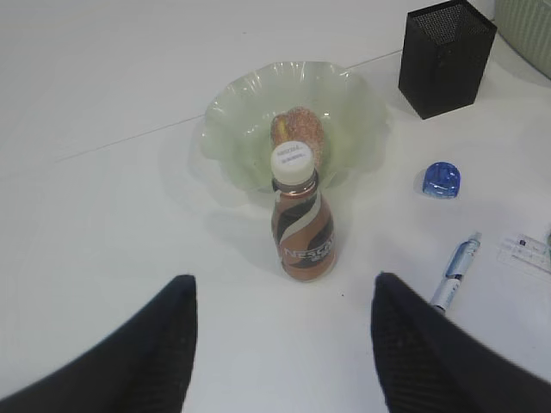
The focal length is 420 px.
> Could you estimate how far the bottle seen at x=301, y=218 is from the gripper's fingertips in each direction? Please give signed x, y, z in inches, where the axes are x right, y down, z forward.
0.7, -0.4, 8.8
